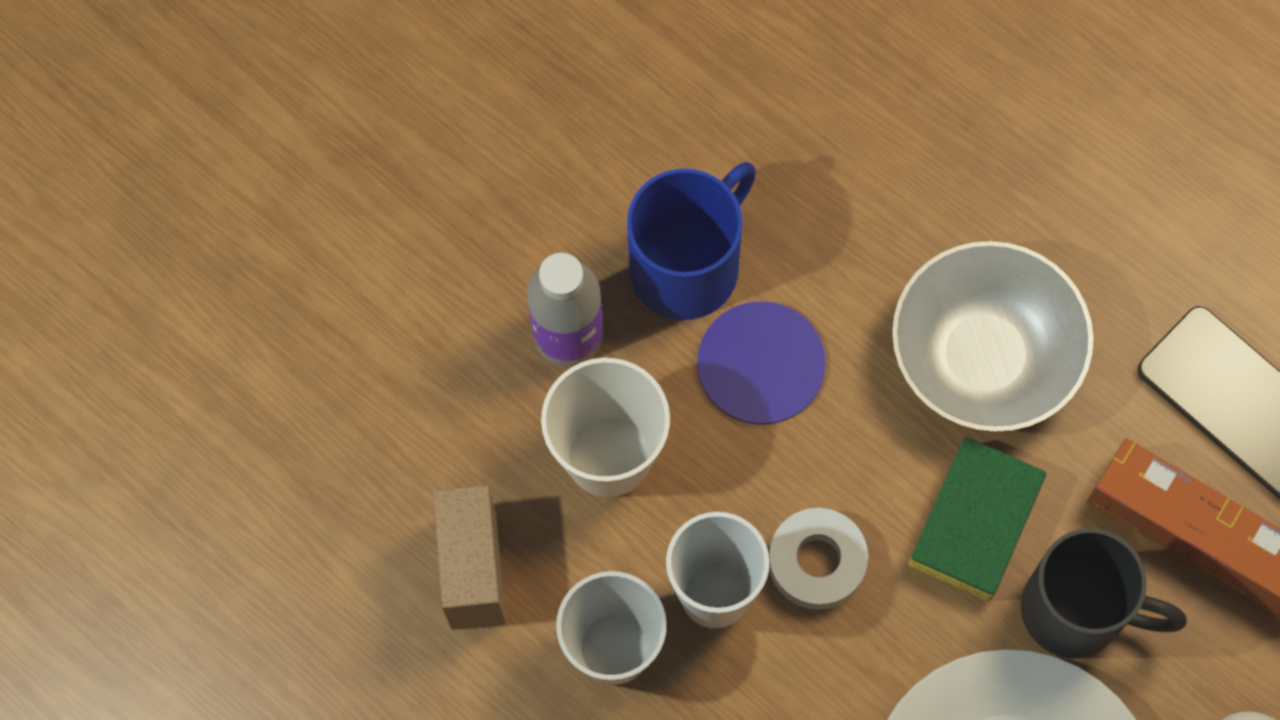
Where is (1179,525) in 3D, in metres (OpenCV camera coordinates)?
(0.380, 0.117, 1.696)

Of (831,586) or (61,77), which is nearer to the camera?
(831,586)

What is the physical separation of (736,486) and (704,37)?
360 millimetres

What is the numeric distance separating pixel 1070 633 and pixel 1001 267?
0.289 m

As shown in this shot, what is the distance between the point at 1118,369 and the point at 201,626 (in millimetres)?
694

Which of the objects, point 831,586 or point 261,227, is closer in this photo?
point 831,586

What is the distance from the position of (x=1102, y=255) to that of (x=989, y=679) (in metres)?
0.338

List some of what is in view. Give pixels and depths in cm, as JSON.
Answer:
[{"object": "cup", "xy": [606, 424], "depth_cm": 176.2}]

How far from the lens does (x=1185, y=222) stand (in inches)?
71.25

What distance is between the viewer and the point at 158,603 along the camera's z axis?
172.9 cm

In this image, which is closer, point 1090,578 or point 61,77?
point 1090,578

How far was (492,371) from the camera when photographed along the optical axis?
1780mm

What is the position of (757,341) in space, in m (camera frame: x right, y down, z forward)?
(0.087, -0.014, 1.780)

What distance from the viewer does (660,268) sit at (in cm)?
170.1

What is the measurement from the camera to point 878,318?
1.789 metres

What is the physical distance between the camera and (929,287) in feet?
5.803

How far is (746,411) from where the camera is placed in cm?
176.4

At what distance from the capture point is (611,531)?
1741 millimetres
